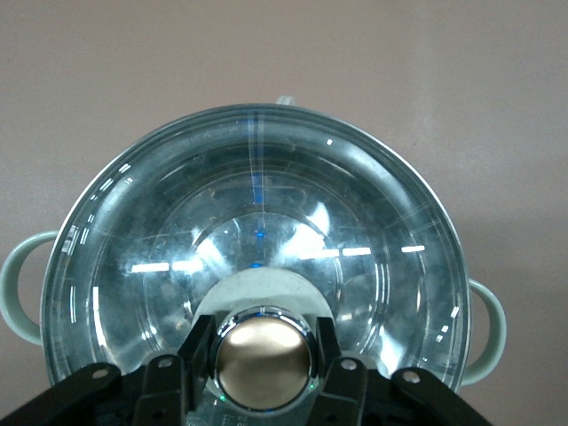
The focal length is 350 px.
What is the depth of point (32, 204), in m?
0.314
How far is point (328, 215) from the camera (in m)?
0.206
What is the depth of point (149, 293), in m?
0.208
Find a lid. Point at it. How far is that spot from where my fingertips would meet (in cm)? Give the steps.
Where the fingertips would meet: pixel (265, 346), depth ≈ 16.4 cm
Lid: pixel (282, 191), depth ≈ 20.5 cm
Forward = object depth − fingertip depth = 20.5 − 16.4 = 4.1 cm
Right of the fingertips ≈ 0.8 cm
Down from the fingertips ≈ -7.7 cm
Straight-line distance = √(forward² + right² + down²) = √(4.1² + 0.8² + (-7.7)²) = 8.8 cm
